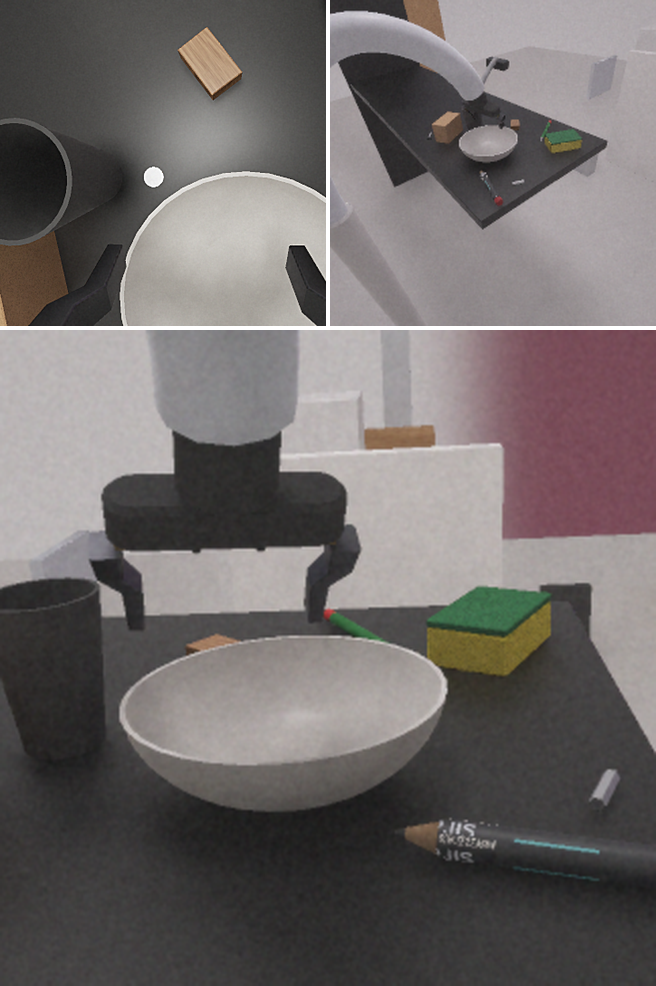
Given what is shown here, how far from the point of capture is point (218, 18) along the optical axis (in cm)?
23.8

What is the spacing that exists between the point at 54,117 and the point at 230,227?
202 mm

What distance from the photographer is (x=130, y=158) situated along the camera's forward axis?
0.834ft

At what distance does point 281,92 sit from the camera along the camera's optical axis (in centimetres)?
22.2

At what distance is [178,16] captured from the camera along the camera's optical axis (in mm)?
246

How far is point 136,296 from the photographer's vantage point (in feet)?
0.682

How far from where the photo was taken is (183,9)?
0.806 feet

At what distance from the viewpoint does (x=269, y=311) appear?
21.6 cm

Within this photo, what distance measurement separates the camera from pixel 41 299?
233mm

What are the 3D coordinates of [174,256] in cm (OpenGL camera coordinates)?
(1.1, -8.2, -22.9)

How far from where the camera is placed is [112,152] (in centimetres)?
25.9

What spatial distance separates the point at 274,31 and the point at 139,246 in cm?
22.0

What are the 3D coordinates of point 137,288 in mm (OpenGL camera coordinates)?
(-19, -100, -210)

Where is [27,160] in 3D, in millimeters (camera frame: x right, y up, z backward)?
(-101, 2, -212)
